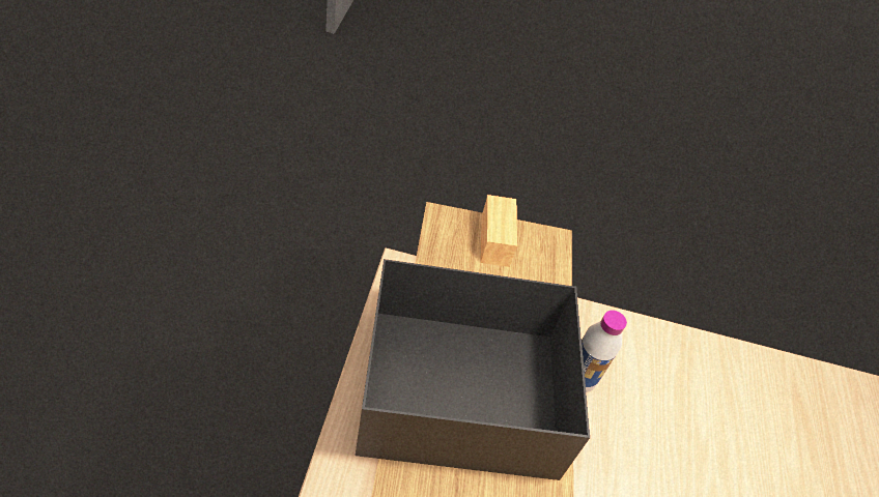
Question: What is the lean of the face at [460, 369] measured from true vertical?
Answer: 90 deg

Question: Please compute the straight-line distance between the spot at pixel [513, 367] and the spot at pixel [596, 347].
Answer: 13 cm

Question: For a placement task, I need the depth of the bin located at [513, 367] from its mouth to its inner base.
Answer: 12 cm

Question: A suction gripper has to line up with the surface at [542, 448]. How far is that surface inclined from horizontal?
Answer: 90 deg

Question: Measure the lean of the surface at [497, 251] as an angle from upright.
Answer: 0 deg

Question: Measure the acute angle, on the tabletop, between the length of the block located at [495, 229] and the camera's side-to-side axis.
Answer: 87 deg

